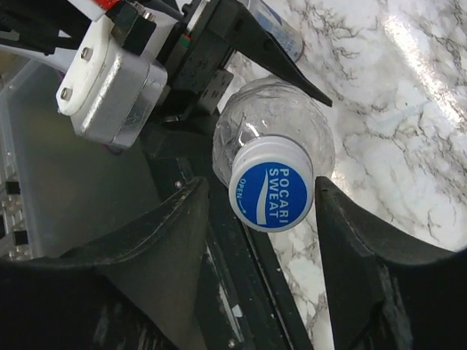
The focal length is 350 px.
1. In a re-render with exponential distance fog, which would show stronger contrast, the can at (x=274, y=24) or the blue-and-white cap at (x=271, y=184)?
the blue-and-white cap
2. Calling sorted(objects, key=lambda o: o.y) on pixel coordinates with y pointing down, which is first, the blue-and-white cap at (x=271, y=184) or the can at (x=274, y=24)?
the can
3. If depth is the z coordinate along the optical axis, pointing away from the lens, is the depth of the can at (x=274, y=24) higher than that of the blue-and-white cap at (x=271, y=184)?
yes
